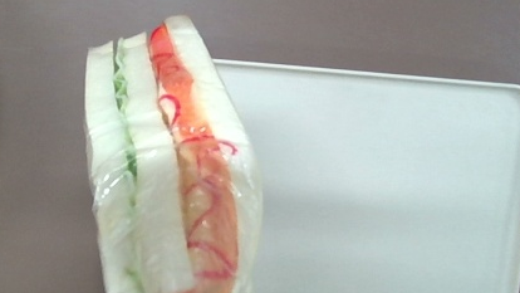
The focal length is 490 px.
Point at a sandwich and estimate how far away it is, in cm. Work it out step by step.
Location: (173, 179)
Opposite edges: (98, 230), (261, 207)
Size in pixels = sqrt((261 - 98)^2 + (230 - 207)^2) = 165 px
Real size ≈ 4.6 cm
Distance = focal length * real size / size in pixels = 490 * 4.6 / 165 = 13.7 cm
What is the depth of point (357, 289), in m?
0.45
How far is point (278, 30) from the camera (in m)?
0.42
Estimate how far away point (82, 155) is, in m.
0.42
